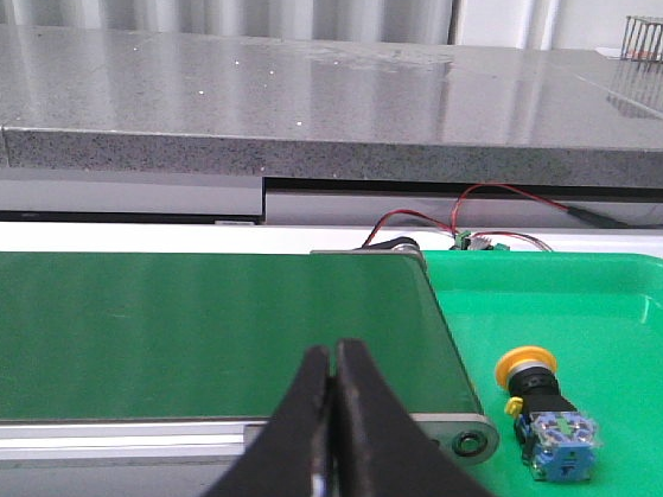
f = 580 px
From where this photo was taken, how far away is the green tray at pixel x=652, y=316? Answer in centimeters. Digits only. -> 46.8
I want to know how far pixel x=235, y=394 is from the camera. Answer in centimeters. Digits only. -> 27.6
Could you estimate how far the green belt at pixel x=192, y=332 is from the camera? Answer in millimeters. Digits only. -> 315
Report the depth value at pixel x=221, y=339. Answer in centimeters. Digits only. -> 31.1
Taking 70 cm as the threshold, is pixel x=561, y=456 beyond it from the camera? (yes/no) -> No.
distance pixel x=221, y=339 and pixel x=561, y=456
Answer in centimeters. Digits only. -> 18.9
